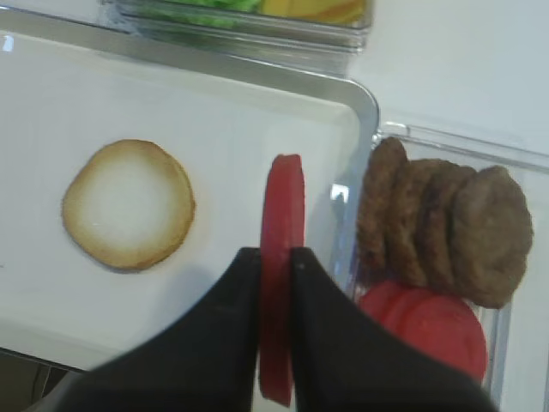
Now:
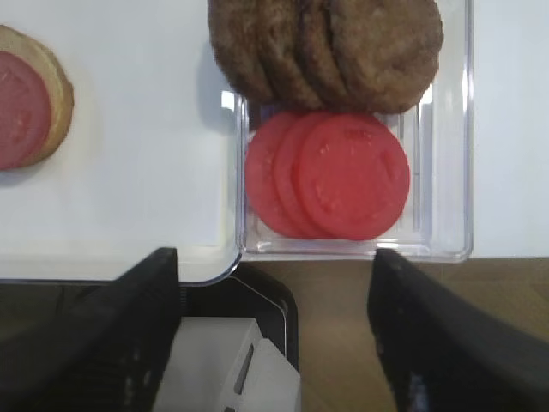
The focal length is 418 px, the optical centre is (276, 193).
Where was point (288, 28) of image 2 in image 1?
[414, 218]
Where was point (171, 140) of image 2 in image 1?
hidden
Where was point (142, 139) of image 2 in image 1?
hidden
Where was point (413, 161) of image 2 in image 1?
[490, 348]
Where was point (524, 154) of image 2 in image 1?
out of view
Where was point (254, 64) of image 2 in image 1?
[382, 244]
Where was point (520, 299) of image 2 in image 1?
out of view
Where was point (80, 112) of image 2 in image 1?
[197, 228]
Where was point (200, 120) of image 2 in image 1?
hidden
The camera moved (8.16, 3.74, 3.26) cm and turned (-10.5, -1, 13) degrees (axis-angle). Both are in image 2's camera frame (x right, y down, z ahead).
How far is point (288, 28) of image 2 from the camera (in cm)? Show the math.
In image 1: (414, 218)
Lens distortion: small
Corrected for the turn = (414, 218) rotated by (10.5, 1, -13) degrees = (417, 108)
Parallax in x = 417 - 288 = 129 px
Pixels from centre = 417 - 276 = 141 px
Depth = (focal length * move right - pixels from centre * move ahead) / parallax = (418 * 8.16 - 141 * 3.26) / 129 = (3410.88 - 459.66) / 129 = 2951.22 / 129 = 22.9 cm
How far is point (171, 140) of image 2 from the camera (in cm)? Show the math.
In image 1: hidden, so can't triangulate
Estimated depth: about 28.9 cm
